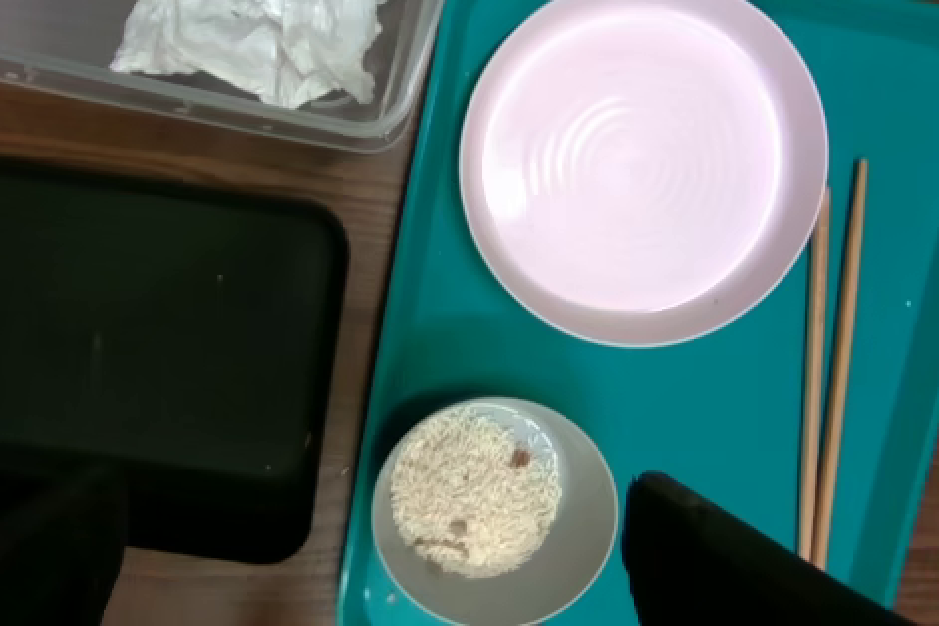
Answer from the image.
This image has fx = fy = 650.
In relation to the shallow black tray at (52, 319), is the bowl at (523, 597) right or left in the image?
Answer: Right.
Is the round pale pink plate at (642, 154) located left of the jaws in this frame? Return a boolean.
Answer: False
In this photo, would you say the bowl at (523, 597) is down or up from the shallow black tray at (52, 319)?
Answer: Down.
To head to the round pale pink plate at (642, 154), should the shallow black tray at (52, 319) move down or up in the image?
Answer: Up.
